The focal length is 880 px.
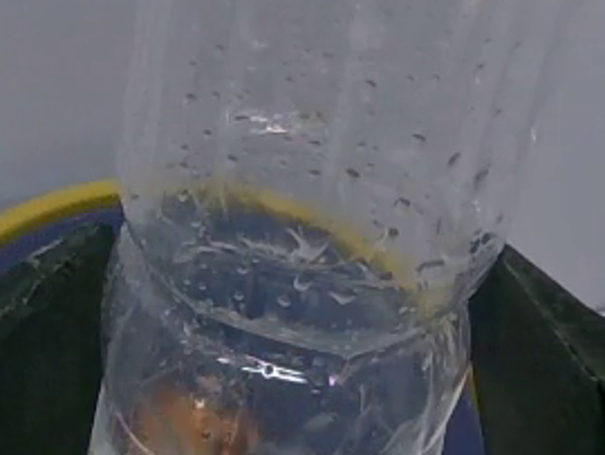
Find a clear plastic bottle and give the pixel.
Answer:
[361, 124]

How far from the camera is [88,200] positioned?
0.378m

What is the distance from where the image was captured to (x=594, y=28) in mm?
494

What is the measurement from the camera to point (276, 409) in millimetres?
153

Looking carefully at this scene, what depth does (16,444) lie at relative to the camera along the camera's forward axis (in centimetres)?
10.6

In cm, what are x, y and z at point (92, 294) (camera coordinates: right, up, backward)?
(-3.2, -1.0, -13.6)

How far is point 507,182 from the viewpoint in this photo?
547 mm

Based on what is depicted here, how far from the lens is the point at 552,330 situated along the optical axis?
99mm

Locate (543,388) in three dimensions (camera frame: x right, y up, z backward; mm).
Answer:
(27, -18, -100)

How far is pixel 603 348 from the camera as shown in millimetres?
94

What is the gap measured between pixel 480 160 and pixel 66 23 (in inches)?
9.96

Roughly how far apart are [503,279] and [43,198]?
28.2 centimetres

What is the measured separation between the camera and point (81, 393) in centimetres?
13.1
